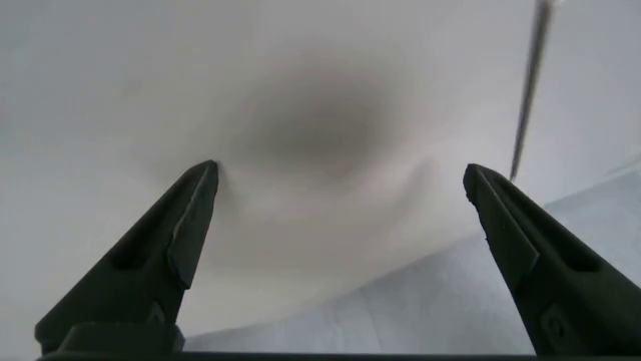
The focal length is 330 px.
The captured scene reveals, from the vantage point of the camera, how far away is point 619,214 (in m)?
0.485

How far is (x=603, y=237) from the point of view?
0.485 meters

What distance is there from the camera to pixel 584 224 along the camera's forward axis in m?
0.500

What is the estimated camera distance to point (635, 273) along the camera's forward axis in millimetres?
463
